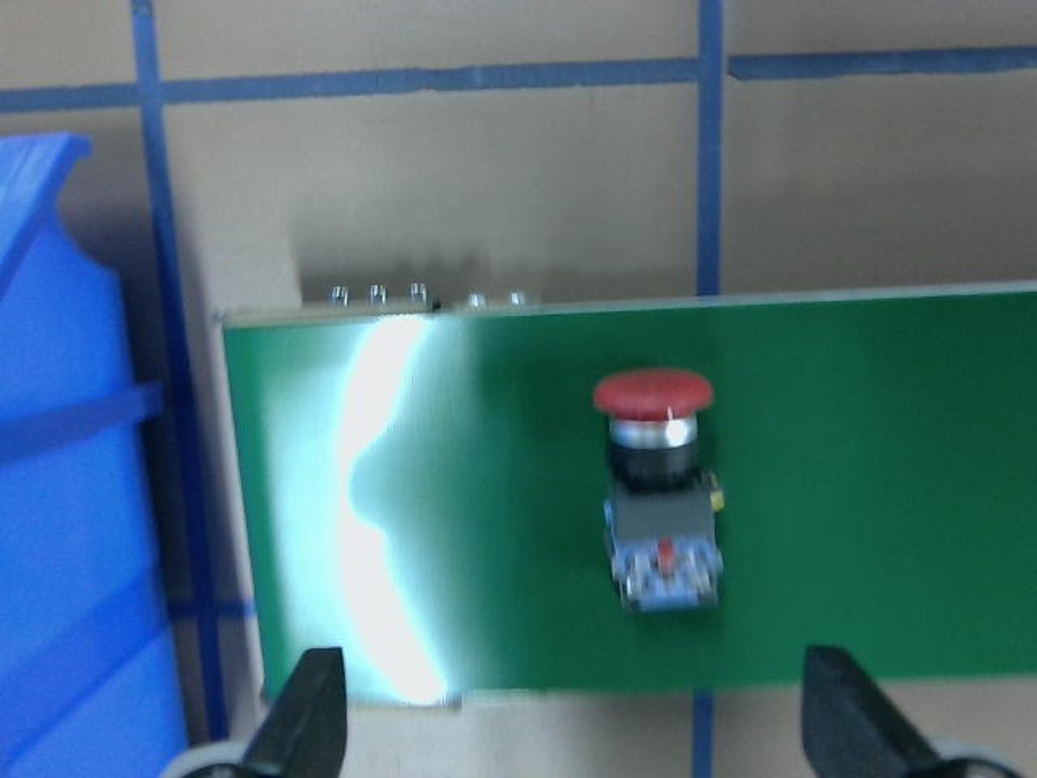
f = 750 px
**Mirror this picture across its horizontal midline: is the blue bin near [88, 665] now right or left of centre?**
left

**Taking min over x of the image's centre point and the blue bin near [88, 665], which would be picked, the object or the centre?**
the object

